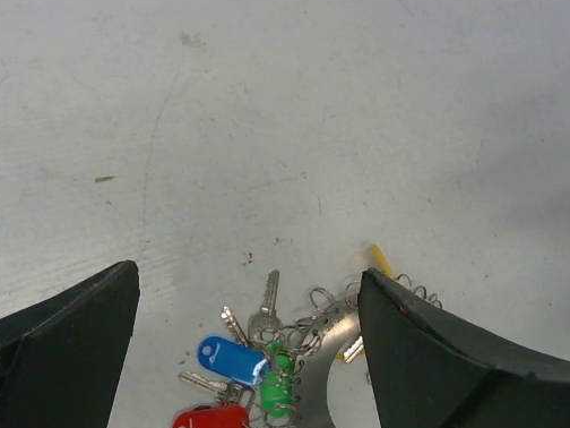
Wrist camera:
Input: Need depth of the surface at x=494, y=112 from the camera.
Output: About 44.0cm from the camera.
Input: How far apart, point to point, are the surface at x=291, y=84 and the surface at x=510, y=249?
Output: approx 24.3cm
Input: Between the surface at x=414, y=412 and the surface at x=494, y=112, how far is it?
Output: Somewhere around 41.2cm.
Input: Looking at this photo, is the surface at x=389, y=195 or the surface at x=223, y=199 farther from where the picture was taken?
Output: The surface at x=389, y=195 is deeper.
Input: Between the surface at x=510, y=249 and the surface at x=27, y=369, which is at greater depth?
Output: The surface at x=510, y=249 is the more distant one.
Input: From the camera, how far is the surface at x=291, y=84?
Output: The depth is 36.4cm.
Input: Depth estimate for the surface at x=414, y=412, please.
Output: I'd estimate 9.4cm.
Input: Based on this photo, what's the distance between the surface at x=223, y=199 and the surface at x=27, y=369?
Output: Approximately 24.5cm.
